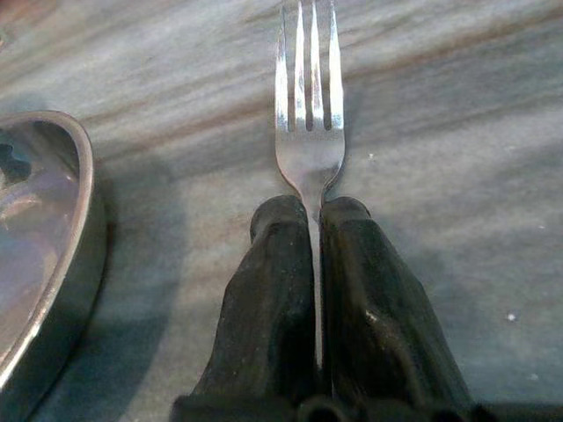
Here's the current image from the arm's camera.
How far away from the viewer does the silver metal fork near (x=310, y=156) sit?
A) 119 mm
B) 189 mm
Answer: A) 119 mm
How far away from the viewer does the point at (x=134, y=72) sit?
A) 75 mm
B) 119 mm
C) 299 mm
D) 189 mm
Answer: D) 189 mm
How far away from the viewer does the point at (x=49, y=312) sit?
A) 39 mm
B) 83 mm
C) 57 mm
D) 121 mm
Answer: B) 83 mm
How far away from the viewer does the point at (x=291, y=307) sit?
A) 133 mm
B) 287 mm
C) 62 mm
Answer: C) 62 mm
